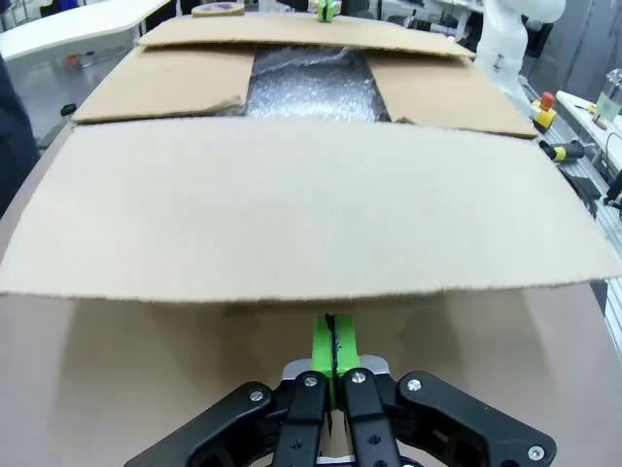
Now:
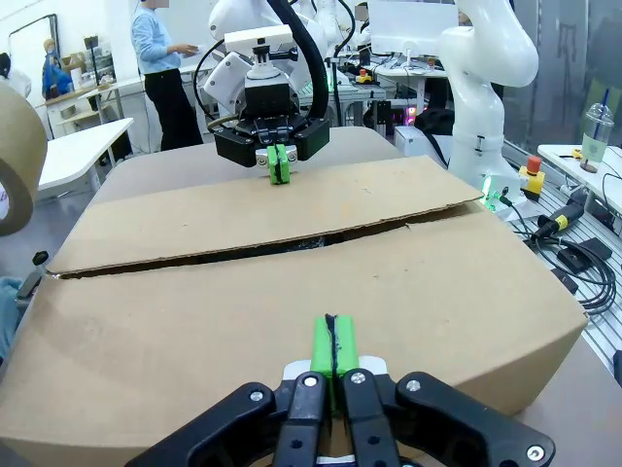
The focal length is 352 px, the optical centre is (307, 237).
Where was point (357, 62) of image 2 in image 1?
out of view
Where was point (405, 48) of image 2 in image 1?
out of view
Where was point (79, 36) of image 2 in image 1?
out of view
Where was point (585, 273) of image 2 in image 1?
hidden
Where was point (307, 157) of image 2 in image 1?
[346, 14]
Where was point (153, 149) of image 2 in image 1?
hidden
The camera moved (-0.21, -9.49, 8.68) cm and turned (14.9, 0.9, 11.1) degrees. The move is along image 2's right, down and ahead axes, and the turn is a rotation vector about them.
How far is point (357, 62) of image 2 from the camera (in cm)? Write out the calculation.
Same point in image 1: out of view, so can't triangulate
Estimated depth ≈ 238.8 cm
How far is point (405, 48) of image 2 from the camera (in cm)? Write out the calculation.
Same point in image 1: out of view, so can't triangulate
Estimated depth ≈ 197.7 cm
